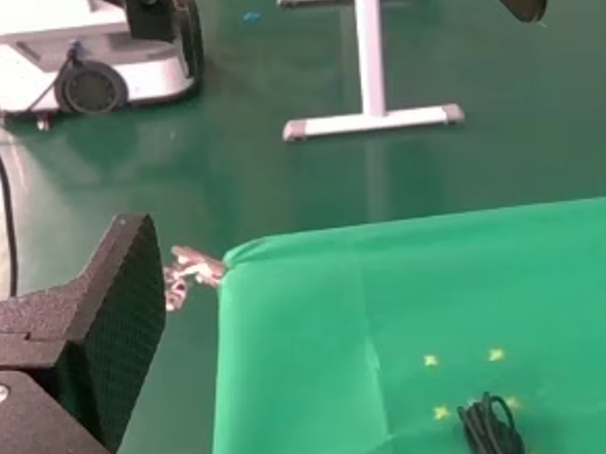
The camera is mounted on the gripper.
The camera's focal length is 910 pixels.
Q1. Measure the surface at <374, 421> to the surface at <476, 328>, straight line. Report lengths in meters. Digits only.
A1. 0.146

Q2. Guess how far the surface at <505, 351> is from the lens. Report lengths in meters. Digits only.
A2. 0.810

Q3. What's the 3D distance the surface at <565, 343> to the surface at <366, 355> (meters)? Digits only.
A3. 0.182

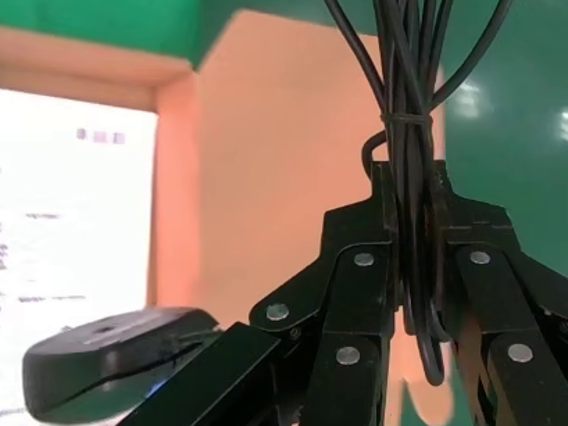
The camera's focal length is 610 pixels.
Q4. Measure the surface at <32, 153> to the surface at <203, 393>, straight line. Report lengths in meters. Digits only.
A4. 0.347

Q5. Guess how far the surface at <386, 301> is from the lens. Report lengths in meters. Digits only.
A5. 0.105

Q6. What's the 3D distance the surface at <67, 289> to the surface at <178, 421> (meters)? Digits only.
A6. 0.347

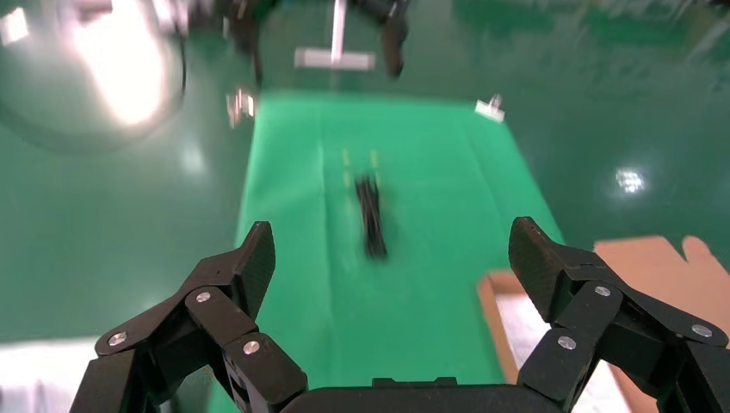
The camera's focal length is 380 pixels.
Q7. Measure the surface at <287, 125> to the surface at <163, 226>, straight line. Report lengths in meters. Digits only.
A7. 0.292

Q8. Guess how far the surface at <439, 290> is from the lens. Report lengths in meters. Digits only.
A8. 0.572

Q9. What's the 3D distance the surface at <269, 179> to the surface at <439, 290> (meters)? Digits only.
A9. 0.334

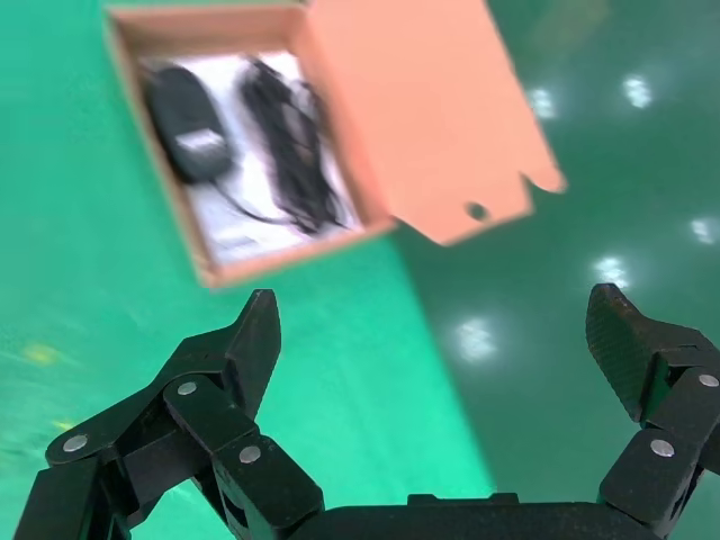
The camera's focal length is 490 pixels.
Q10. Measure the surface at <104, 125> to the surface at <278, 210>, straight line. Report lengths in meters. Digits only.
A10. 0.164

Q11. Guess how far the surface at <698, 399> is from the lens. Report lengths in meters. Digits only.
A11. 0.087

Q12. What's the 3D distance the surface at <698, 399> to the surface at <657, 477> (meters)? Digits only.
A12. 0.025

